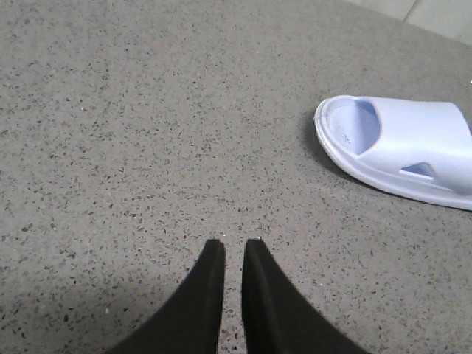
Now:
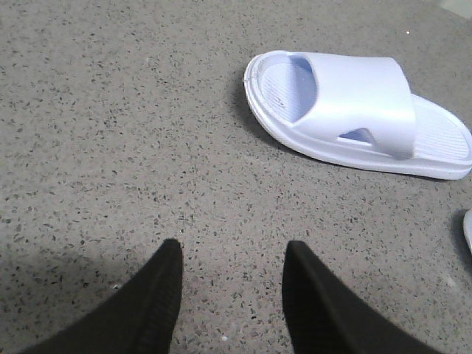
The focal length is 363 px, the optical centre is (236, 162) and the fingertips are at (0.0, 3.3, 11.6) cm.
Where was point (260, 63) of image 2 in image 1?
[328, 105]
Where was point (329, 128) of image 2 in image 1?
[392, 161]
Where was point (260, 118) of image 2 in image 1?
[328, 150]
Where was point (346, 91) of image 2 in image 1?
[408, 130]
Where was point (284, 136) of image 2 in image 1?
[350, 166]
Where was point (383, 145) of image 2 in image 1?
[445, 179]
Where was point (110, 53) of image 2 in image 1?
[206, 97]
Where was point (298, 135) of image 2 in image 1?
[363, 166]
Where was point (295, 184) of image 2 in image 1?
[359, 210]
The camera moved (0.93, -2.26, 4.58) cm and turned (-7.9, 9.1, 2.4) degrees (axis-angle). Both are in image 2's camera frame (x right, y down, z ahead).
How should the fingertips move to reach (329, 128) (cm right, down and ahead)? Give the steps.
In image 1: (392, 161)
Lens distortion: small
With the camera's turn undone = (392, 161) rotated by (7.9, -9.1, -2.4) degrees = (328, 107)
Parallax in y = 107 - 128 = -21 px
Pixels from centre = 107 - 162 = -55 px
Depth = (focal length × move down - pixels from centre × move ahead) / parallax = (363 × (-2.26) - (-55) × 4.58) / (-21) = (-820.38 - (-251.9)) / (-21) = -568.48 / (-21) = 27.1 cm
Right of the camera = (x - centre x) × depth / focal length = (329 - 236) × 27.1 / 363 = 6.9 cm
Down from the camera = (y - centre y) × depth / focal length = (128 - 162) × 27.1 / 363 = -2.5 cm
From the fingertips = (right, down, depth) - fingertips = (6.9, -2.5, 27.1) - (0.0, 3.3, 11.6) = (6.9, -5.8, 15.5) cm
Between the fingers? no
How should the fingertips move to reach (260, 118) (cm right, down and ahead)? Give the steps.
In image 1: (328, 150)
Lens distortion: small
With the camera's turn undone = (328, 150) rotated by (7.9, -9.1, -2.4) degrees = (268, 98)
Parallax in y = 98 - 118 = -20 px
Pixels from centre = 98 - 162 = -64 px
Depth = (focal length × move down - pixels from centre × move ahead) / parallax = (363 × (-2.26) - (-64) × 4.58) / (-20) = (-820.38 - (-293.12)) / (-20) = -527.26 / (-20) = 26.4 cm
Right of the camera = (x - centre x) × depth / focal length = (260 - 236) × 26.4 / 363 = 1.7 cm
Down from the camera = (y - centre y) × depth / focal length = (118 - 162) × 26.4 / 363 = -3.2 cm
From the fingertips = (right, down, depth) - fingertips = (1.7, -3.2, 26.4) - (0.0, 3.3, 11.6) = (1.7, -6.5, 14.8) cm
Between the fingers? no
